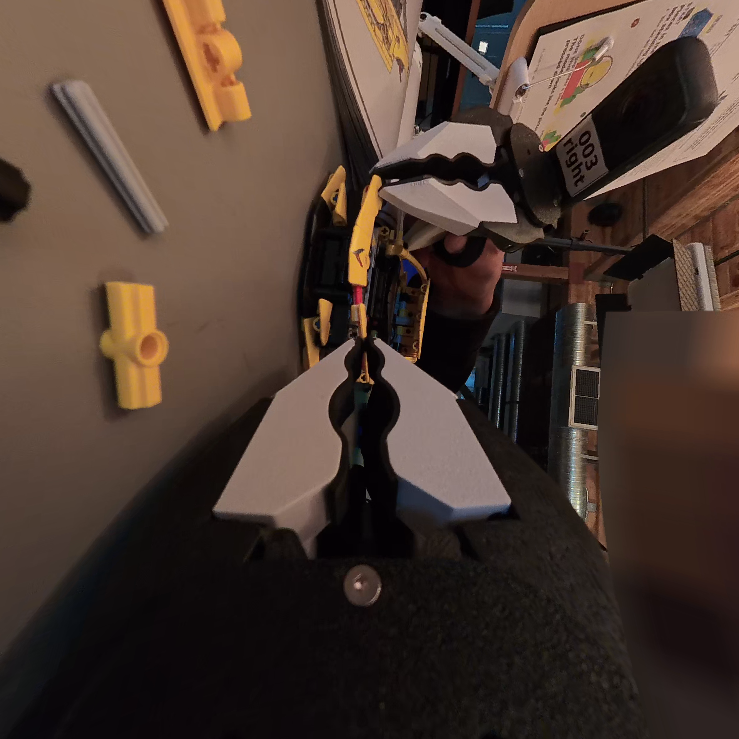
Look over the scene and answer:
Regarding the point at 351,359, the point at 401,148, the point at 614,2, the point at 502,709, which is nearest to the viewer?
the point at 502,709

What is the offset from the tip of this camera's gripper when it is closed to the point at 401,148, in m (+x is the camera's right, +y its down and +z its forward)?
(0.017, -0.107, 0.018)

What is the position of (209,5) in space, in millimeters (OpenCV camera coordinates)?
(-34, -78, 66)

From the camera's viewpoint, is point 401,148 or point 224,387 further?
point 401,148

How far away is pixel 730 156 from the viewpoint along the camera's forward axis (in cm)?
238.5

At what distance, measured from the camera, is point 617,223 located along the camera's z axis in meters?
3.93

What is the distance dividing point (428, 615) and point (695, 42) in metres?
0.28

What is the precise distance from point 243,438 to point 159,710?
0.163 feet

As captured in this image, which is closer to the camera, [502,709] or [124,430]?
[502,709]

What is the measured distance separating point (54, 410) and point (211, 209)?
0.201 feet

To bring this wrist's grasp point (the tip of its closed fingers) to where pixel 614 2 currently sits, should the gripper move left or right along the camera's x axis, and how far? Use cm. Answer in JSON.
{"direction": "right", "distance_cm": 21.9}

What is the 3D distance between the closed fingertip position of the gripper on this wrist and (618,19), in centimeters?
41.3

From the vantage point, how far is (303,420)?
0.286ft

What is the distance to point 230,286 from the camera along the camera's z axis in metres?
0.10

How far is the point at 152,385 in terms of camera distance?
0.07 m

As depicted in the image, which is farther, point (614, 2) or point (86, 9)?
point (614, 2)

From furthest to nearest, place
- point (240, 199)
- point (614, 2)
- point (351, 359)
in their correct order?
point (614, 2) → point (351, 359) → point (240, 199)

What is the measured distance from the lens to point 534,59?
0.30 m

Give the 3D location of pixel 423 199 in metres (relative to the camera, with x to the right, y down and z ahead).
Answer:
(0.030, -0.092, 0.168)

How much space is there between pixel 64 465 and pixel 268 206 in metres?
0.10

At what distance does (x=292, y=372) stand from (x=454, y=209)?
12.9 centimetres

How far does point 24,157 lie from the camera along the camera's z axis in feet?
0.15

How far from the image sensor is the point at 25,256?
47 millimetres

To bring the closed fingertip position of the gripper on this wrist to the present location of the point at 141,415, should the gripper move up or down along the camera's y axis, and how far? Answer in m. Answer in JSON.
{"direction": "down", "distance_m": 0.025}

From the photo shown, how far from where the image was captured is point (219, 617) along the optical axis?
0.05m

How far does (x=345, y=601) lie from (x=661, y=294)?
100.4cm

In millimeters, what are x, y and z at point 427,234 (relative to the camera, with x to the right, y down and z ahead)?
(39, -90, 206)
